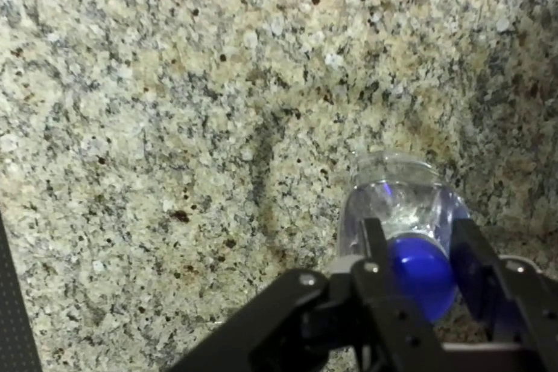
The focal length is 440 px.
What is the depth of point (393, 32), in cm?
30.8
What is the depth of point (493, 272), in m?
0.13
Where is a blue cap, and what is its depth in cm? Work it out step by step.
Position in the image: (424, 278)
Edges: (403, 237), (447, 311)
Size in the image = sqrt((447 - 403)^2 + (311 - 237)^2) = 86 px
True size: about 3.1 cm
Depth = focal length * true size / size in the image = 440 * 3.1 / 86 = 15.9 cm
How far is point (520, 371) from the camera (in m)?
0.09
